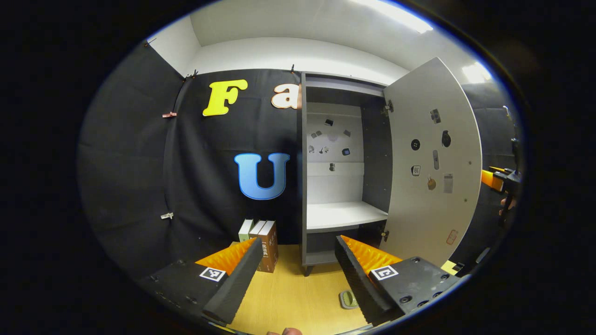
Is the point at (362, 177) set back farther from the camera than the point at (320, 66)? Answer yes or no. no
Estimate the distance between the camera and the point at (386, 262). Answer in cm. 7.8
Okay, the point at (408, 166) versus the point at (284, 233): which one's closer to the camera? point at (408, 166)
i need the depth for the point at (243, 166)
Answer in cm. 84.8
how far between the point at (362, 177) and the point at (286, 200)
Answer in cm. 48.5
how far away is the point at (286, 200) from the camera in this shot
Answer in cm. 90.6
